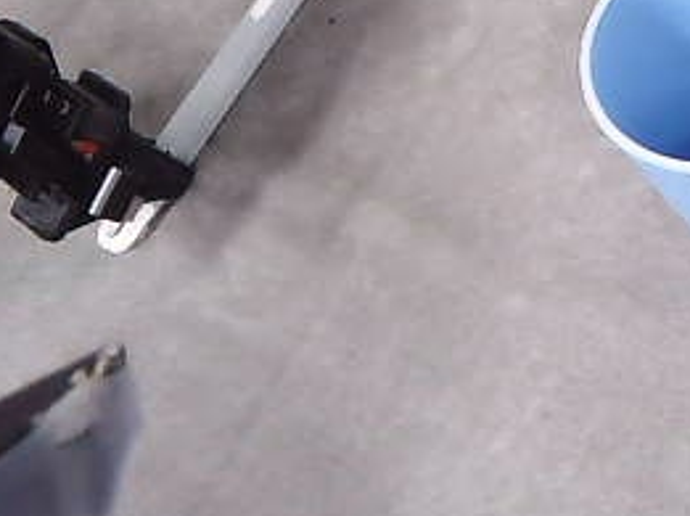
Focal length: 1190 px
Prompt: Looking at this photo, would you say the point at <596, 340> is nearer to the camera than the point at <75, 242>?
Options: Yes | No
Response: Yes

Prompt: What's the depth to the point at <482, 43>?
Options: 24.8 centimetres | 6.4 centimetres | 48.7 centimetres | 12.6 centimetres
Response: 48.7 centimetres

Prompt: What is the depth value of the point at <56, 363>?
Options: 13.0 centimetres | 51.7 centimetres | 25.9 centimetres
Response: 51.7 centimetres

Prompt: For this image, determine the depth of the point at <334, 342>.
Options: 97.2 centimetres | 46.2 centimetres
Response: 46.2 centimetres

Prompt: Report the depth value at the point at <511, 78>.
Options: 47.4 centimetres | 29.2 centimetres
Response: 47.4 centimetres

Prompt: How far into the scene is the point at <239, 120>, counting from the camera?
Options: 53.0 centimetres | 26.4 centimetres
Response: 53.0 centimetres

